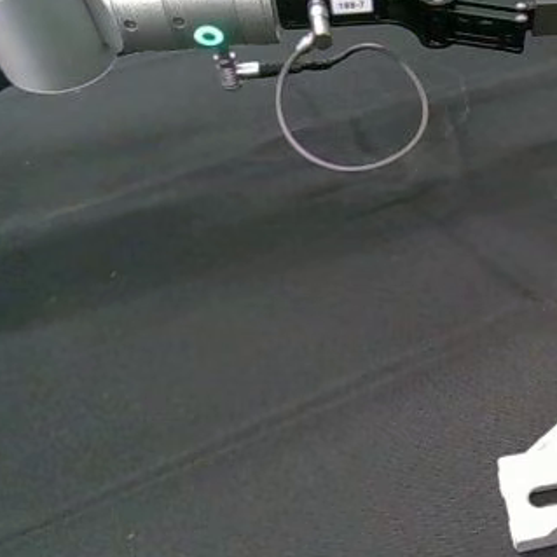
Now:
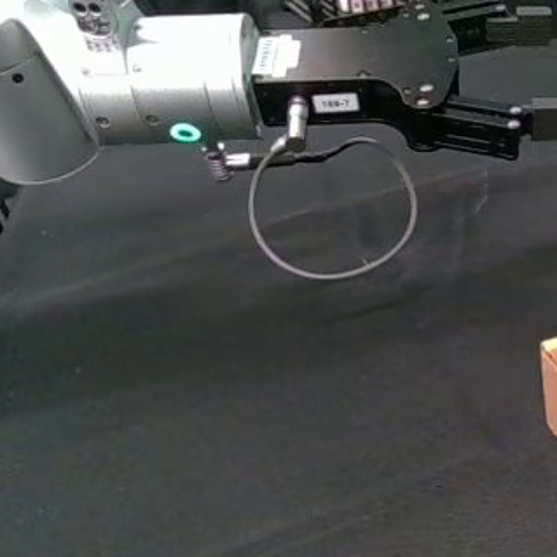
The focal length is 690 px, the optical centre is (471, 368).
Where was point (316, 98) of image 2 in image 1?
[334, 0]
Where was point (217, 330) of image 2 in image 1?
[242, 232]
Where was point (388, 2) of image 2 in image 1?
out of view
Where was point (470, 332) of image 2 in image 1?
[484, 216]
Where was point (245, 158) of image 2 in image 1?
[255, 66]
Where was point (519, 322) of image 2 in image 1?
[526, 207]
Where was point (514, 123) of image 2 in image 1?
[521, 16]
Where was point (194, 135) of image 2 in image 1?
[217, 38]
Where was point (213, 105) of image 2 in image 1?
[238, 6]
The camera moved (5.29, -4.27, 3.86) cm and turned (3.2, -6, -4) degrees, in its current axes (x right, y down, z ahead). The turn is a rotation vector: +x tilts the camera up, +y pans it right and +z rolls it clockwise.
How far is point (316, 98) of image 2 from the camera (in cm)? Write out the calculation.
Match in image 1: (334, 0)
Lens distortion: small
Corrected for the turn = (334, 0) rotated by (-3.2, 6, 4) degrees = (434, 47)
Disparity in x = 434 - 316 = 118 px
Pixels from centre = 434 - 471 = -37 px
Depth = (focal length × move right - pixels from centre × move ahead) / disparity = (690 × 5.29 - (-37) × 3.86) / 118 = (3650.1 - (-142.82)) / 118 = 3792.92 / 118 = 32.1 cm
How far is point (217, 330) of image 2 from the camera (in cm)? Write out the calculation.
Match in image 1: (242, 232)
Lens distortion: small
Corrected for the turn = (242, 232) rotated by (-3.2, 6, 4) degrees = (330, 262)
Disparity in x = 330 - 217 = 113 px
Pixels from centre = 330 - 471 = -141 px
Depth = (focal length × move right - pixels from centre × move ahead) / disparity = (690 × 5.29 - (-141) × 3.86) / 113 = (3650.1 - (-544.26)) / 113 = 4194.36 / 113 = 37.1 cm
